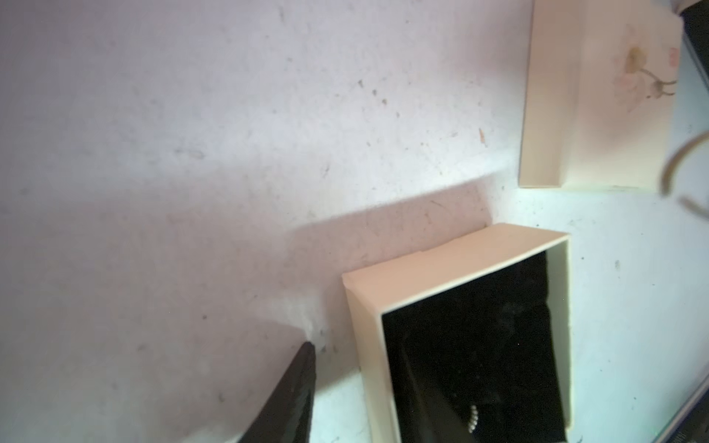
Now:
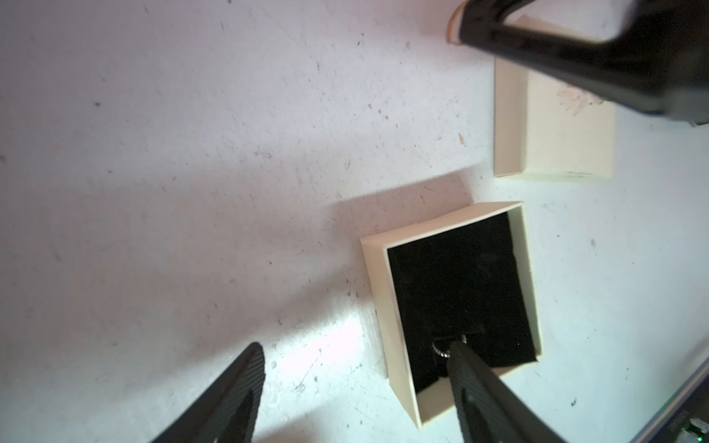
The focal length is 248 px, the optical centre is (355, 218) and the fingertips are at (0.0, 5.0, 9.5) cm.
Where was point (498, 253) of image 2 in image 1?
[527, 303]
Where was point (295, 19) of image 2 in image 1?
out of view
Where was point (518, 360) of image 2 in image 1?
[542, 439]
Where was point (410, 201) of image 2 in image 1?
[412, 220]
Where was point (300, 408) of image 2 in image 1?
out of view
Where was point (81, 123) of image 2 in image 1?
out of view
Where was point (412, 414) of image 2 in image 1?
out of view
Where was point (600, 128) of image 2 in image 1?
[654, 129]
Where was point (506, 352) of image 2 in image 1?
[526, 429]
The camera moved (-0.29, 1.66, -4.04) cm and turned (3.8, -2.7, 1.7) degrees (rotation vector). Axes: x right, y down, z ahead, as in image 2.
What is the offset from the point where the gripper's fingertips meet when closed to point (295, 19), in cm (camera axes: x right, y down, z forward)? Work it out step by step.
Same point in image 1: out of view, so can't triangulate
Estimated depth ≈ 12.0 cm
Right of the camera ≈ -2.9 cm
Down from the camera ≈ -9.0 cm
Offset = (right, down, depth) - fingertips = (-2.9, -9.0, 12.0) - (0.0, 5.0, 9.5) = (-2.9, -14.0, 2.5) cm
Between the fingers? no
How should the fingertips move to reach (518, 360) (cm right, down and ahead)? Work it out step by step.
Same point in image 1: (542, 439)
Lens distortion: small
Without the rotation = (542, 439) rotated by (-3.8, 2.7, -1.7) degrees = (582, 474)
Shift in y = 474 - 360 = 114 px
Pixels from centre = 474 - 218 = 256 px
Depth = (focal length * move down - pixels from centre * move ahead) / shift = (248 * 1.66 - 256 * (-4.04)) / 114 = (411.68 - (-1034.24)) / 114 = 1445.92 / 114 = 12.7 cm
Right of the camera ≈ 8.4 cm
Down from the camera ≈ 6.9 cm
Offset = (right, down, depth) - fingertips = (8.4, 6.9, 12.7) - (0.0, 5.0, 9.5) = (8.4, 1.9, 3.2) cm
Between the fingers? no
